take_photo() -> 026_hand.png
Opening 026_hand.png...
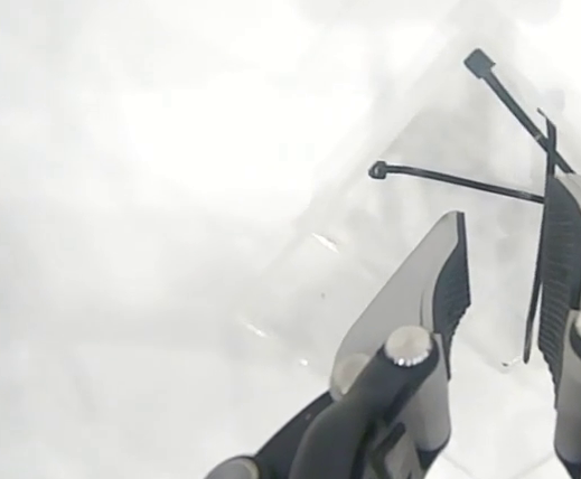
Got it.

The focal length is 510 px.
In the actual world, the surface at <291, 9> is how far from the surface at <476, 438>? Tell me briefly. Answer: 16 centimetres
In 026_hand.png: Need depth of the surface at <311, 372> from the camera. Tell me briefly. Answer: That's 20 centimetres.
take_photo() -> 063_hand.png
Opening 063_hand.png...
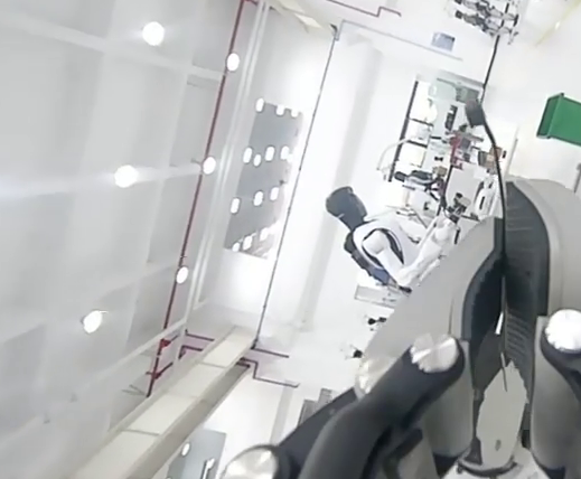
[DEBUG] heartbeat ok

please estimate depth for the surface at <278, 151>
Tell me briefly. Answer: 797 centimetres from the camera.
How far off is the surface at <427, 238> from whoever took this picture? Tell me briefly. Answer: Approximately 276 centimetres.
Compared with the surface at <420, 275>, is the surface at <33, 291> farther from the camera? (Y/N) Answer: Y
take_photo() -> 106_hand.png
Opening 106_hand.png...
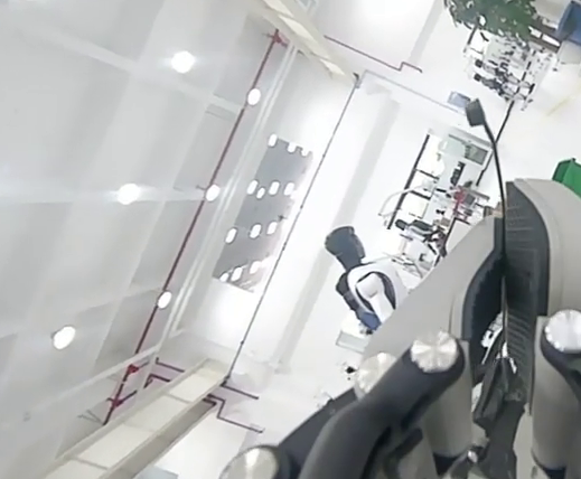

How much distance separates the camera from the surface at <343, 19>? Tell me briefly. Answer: Around 744 centimetres.
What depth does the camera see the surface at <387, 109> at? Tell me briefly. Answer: Approximately 732 centimetres.
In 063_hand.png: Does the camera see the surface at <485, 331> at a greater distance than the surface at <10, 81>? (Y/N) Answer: N
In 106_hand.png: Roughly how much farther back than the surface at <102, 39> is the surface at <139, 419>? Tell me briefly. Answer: About 229 centimetres.
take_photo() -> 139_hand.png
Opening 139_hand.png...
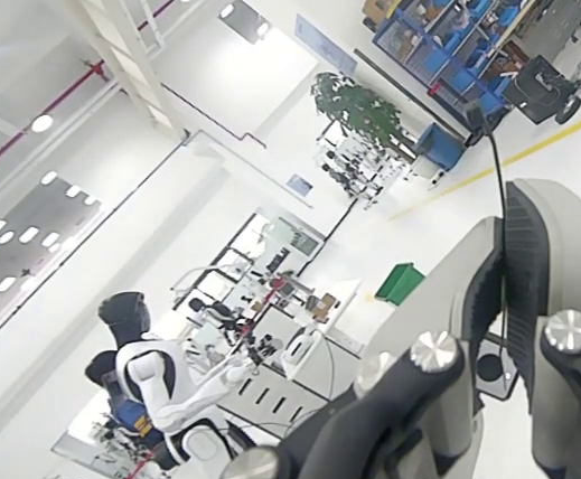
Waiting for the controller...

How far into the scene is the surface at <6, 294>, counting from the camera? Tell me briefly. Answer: It's about 745 centimetres away.
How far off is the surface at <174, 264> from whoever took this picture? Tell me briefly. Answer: Depth: 739 centimetres.
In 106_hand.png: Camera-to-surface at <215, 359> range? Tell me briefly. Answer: 859 centimetres.
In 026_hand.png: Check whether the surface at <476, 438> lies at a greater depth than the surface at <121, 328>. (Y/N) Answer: N
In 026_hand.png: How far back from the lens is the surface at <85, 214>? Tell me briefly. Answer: About 20 centimetres from the camera.
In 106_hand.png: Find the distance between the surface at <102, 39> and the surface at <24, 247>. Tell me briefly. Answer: My estimate is 210 centimetres.
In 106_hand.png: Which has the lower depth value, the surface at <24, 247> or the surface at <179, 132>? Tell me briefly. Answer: The surface at <24, 247> is closer to the camera.
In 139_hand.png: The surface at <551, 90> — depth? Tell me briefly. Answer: 333 centimetres, roughly.
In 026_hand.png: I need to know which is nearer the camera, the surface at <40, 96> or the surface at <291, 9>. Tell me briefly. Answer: The surface at <291, 9> is closest.
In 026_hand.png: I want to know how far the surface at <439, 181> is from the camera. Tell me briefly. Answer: 14 centimetres, roughly.
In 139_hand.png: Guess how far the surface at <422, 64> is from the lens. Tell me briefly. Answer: Looks like 463 centimetres.
